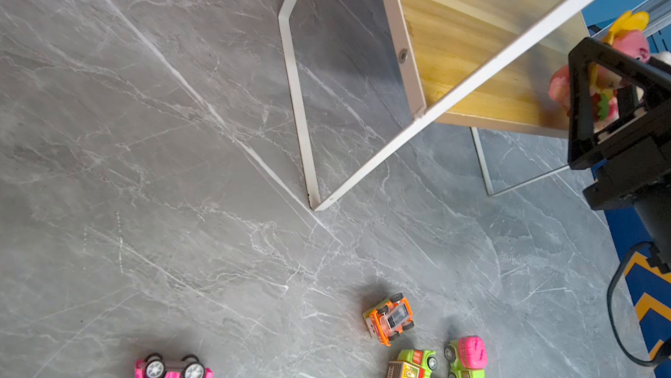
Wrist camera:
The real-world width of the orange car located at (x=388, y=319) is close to 4.5cm.
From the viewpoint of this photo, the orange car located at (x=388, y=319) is 30.3cm away.
